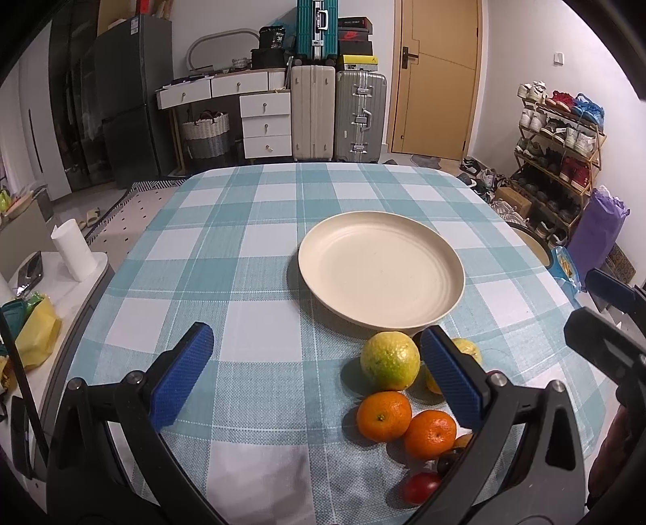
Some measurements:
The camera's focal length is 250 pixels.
- Estimate how far from the lens the spot at (319, 173) is. In feet, please. Reply in plain English.
- Its depth is about 1.7 feet.
- What depth would a depth sensor at the camera report for the spot at (248, 92) in feet? Reply in plain English.
- The spot at (248, 92) sits about 4.4 feet away.
- Please compare the spot at (449, 144) and the spot at (361, 63) and say which is nearer to the camera. Reply in plain English.
- The spot at (361, 63) is closest.
